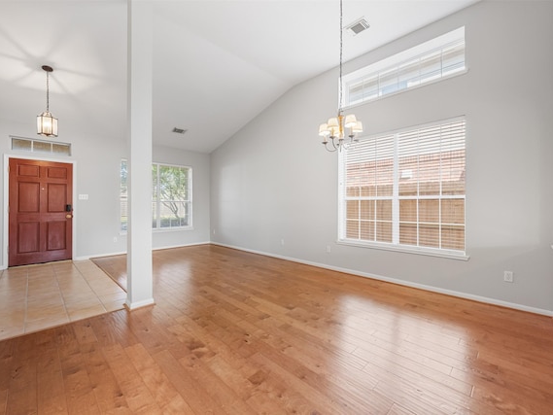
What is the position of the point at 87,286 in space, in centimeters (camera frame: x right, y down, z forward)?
(-280, 117, 371)

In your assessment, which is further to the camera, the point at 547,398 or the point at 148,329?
the point at 148,329

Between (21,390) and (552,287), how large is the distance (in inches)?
186

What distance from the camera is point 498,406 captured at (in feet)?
4.90

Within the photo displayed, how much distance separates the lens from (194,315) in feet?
8.93

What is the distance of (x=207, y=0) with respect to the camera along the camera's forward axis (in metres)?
3.22

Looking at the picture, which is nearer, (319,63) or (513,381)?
(513,381)

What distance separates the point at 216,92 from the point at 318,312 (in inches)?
183

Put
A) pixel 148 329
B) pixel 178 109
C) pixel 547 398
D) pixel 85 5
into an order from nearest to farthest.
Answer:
1. pixel 547 398
2. pixel 148 329
3. pixel 85 5
4. pixel 178 109

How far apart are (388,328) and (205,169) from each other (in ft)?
22.0

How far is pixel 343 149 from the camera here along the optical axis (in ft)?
14.7

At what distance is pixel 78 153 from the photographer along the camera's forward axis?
18.0 ft

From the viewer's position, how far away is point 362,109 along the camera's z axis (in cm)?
422

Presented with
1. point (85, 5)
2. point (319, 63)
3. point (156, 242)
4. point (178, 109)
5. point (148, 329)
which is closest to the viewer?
point (148, 329)

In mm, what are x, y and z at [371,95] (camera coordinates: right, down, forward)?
(1627, -1914, 4263)

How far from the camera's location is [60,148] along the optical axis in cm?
533

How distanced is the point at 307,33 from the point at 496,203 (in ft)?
11.3

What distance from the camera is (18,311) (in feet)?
9.22

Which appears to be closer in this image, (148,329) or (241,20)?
(148,329)

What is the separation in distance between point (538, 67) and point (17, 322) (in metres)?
6.17

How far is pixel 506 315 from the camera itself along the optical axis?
8.84 feet

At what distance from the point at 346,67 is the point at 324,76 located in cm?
46

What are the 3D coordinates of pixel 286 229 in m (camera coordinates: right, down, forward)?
(0.21, 0.49, 5.48)
